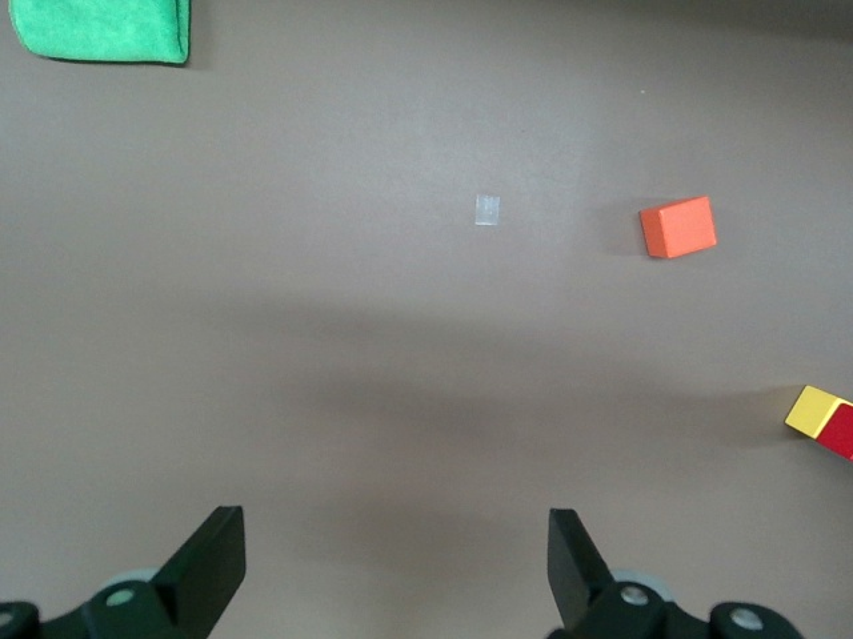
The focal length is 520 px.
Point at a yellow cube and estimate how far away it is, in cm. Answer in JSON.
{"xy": [816, 405], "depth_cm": 55.0}
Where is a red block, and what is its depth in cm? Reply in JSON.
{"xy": [833, 433], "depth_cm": 52.1}
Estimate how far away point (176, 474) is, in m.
0.594
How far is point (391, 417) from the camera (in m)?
0.580
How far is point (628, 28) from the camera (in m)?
0.504
